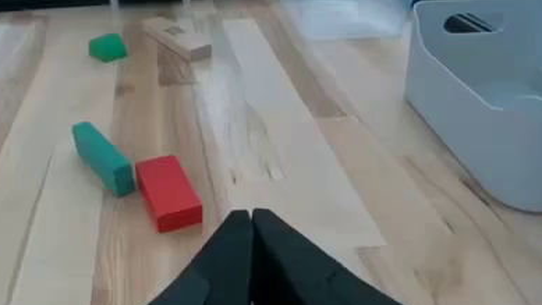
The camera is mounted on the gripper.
With +z pointing forward from the camera, does the plain light wood block seen at (188, 43) have the greater z coordinate compared with the red block seen at (163, 183)? -> yes
In a top-to-bottom list of what's in the photo, would the plain light wood block seen at (188, 43) be placed ahead of the red block seen at (163, 183)? -> yes
Imagine arms parked at each side of the frame. Which arm, right or left, would need to stretch more to reach the red block seen at (163, 183)? -> right
Rebuilding this photo as paper cutout layers, should the green block seen at (107, 162) be placed behind the plain light wood block seen at (188, 43)? -> no
